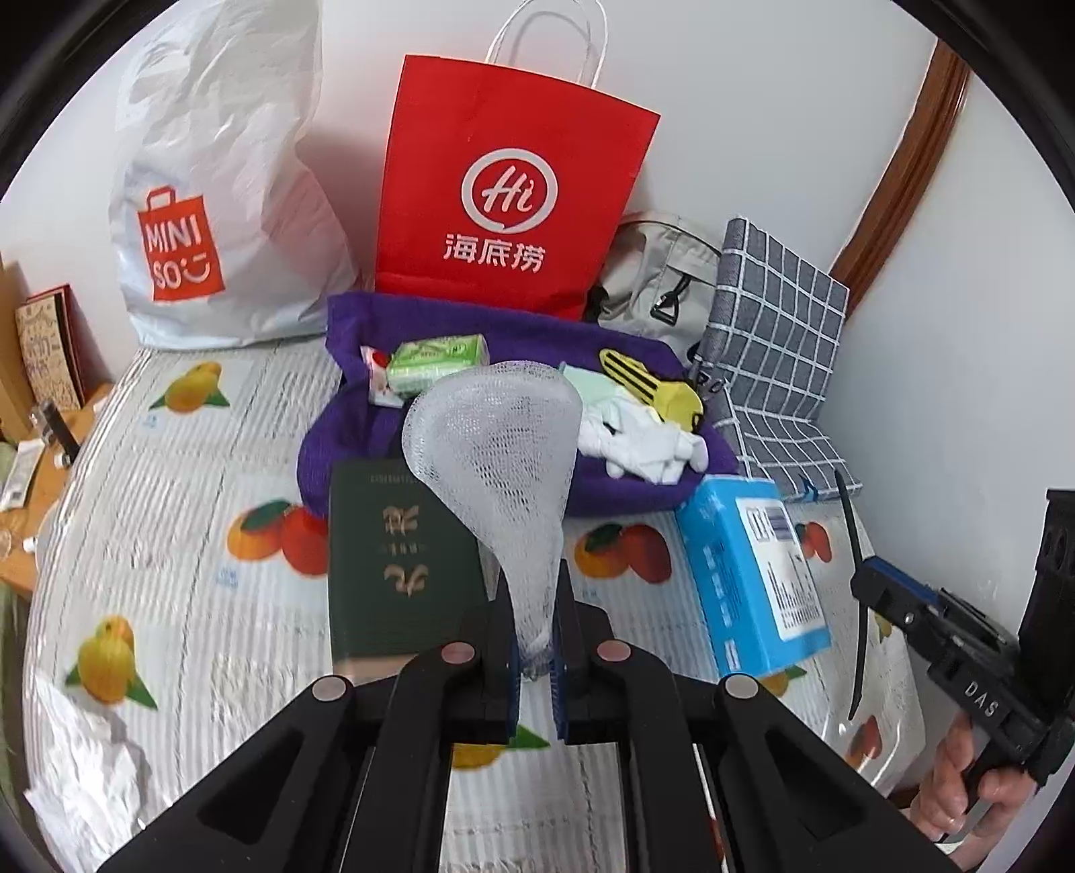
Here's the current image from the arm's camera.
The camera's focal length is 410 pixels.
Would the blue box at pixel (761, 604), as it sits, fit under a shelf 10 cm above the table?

yes

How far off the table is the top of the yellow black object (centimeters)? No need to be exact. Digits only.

8

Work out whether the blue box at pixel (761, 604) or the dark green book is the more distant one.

blue box

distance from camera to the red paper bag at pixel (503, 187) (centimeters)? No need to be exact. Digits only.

30

